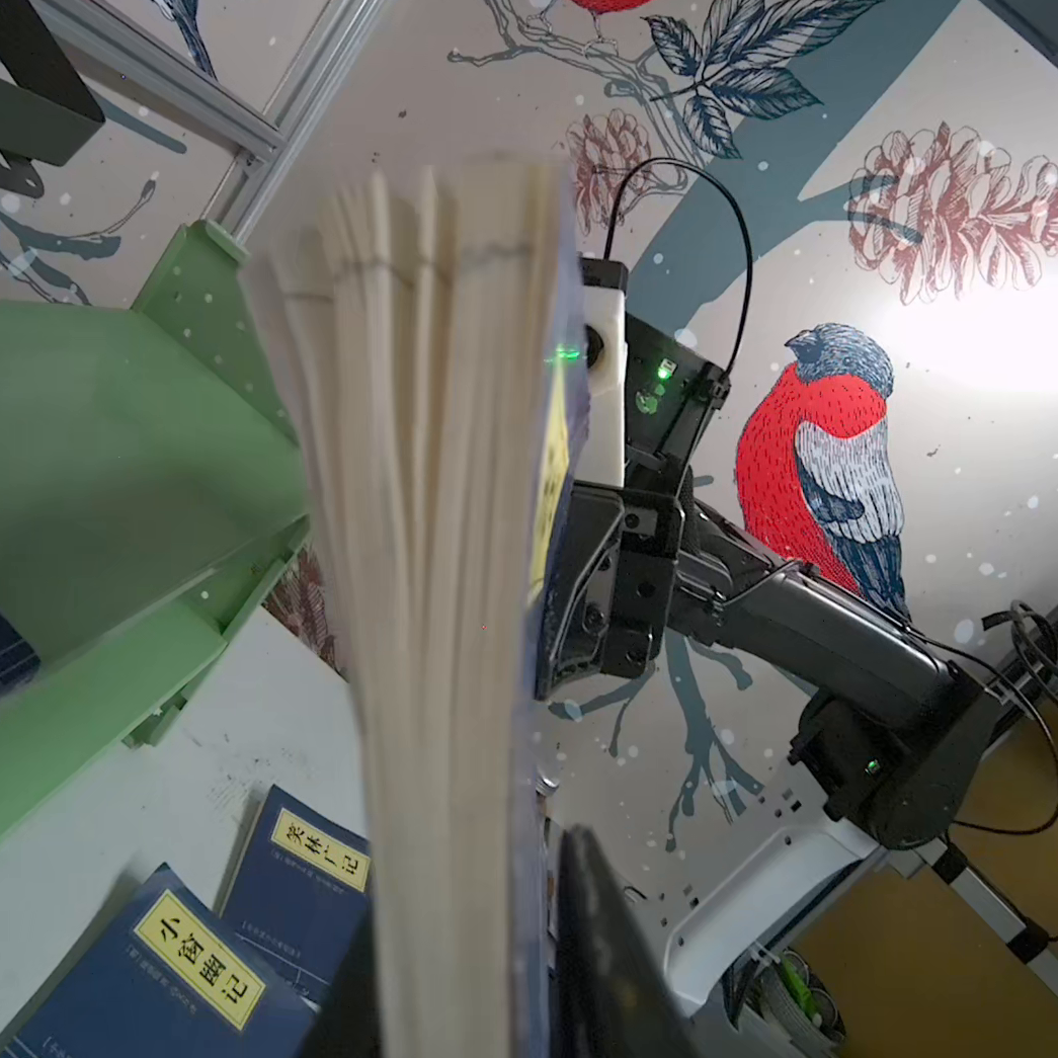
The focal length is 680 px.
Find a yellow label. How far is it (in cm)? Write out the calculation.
Location: (167, 929)
Opposite edges: (150, 910), (253, 1008)
Size in the image = √((253 - 150)² + (1008 - 910)²) = 142 px
Physical size ≈ 9.2 cm
Depth = focal length · physical size / size in the image = 680 · 9.2 / 142 = 44.1 cm
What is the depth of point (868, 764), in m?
0.453
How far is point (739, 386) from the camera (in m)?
0.743
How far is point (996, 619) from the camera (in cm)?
64.1
